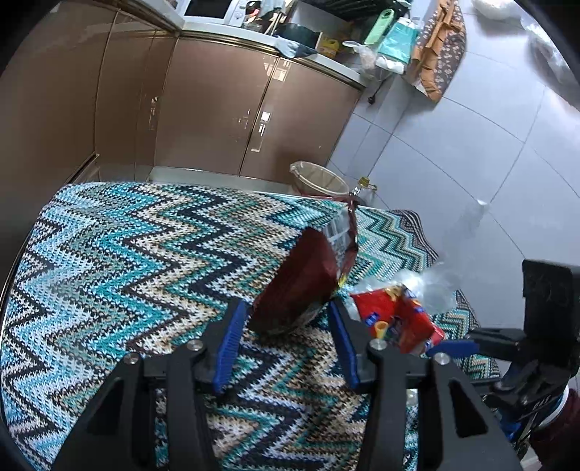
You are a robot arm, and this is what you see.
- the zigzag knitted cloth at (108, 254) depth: 5.4 inches
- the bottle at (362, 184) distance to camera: 39.2 inches
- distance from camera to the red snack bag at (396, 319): 5.3 inches
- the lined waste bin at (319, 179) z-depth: 42.4 inches
